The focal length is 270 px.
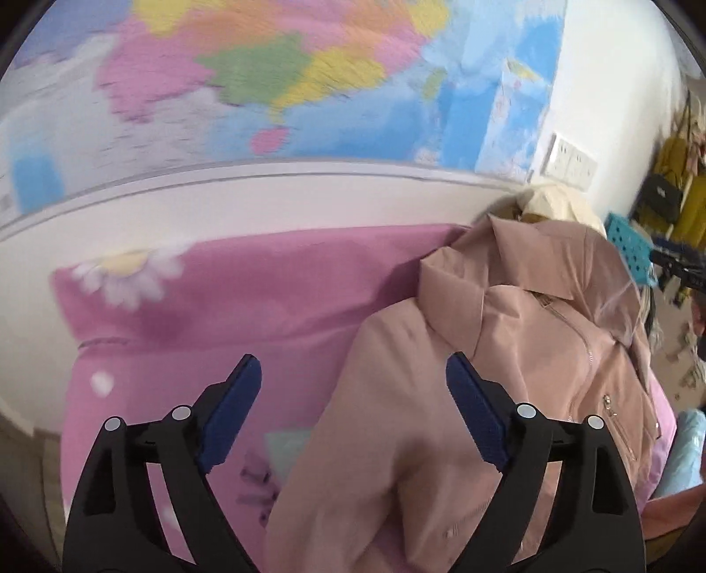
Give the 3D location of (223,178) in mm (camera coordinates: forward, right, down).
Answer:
(218, -120, -101)

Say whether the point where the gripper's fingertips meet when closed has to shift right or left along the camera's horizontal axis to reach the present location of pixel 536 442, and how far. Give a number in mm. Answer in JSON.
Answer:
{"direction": "right", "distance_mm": 48}

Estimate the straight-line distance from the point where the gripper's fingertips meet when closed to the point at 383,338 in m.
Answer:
0.133

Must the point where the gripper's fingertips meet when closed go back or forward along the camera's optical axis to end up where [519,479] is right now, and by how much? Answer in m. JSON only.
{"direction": "back", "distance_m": 0.089}

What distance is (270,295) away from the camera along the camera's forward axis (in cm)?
31.0

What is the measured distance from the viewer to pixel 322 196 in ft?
0.899

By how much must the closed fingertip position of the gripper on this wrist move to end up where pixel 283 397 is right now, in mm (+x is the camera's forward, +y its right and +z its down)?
(105, -65, 69)

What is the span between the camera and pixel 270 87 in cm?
17.3

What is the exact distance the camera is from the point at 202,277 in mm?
270

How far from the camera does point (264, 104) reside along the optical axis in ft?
0.600

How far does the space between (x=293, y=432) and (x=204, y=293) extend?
18.2 cm

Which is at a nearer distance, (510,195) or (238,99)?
(238,99)

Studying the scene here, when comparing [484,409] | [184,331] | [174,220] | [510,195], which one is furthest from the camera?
[510,195]

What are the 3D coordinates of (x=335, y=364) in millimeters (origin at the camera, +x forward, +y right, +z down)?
(272, -19, 79)

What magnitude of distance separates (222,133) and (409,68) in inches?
7.16

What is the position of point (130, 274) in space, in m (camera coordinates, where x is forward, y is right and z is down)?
(0.232, -0.253, -0.014)

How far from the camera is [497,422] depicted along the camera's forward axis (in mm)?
64

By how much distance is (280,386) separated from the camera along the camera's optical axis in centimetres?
24.2

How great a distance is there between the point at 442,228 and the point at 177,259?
0.336m

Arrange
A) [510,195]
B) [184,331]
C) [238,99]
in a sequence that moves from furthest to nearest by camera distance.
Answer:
[510,195] > [184,331] > [238,99]

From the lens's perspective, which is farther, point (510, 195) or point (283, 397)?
point (510, 195)

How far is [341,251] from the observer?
0.315 m

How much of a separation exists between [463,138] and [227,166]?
26.1 cm

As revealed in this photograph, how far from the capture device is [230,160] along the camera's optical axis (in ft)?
0.683

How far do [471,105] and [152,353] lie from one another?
1.519 feet

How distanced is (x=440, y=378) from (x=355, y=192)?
0.682 ft

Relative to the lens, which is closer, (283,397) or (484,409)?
(484,409)
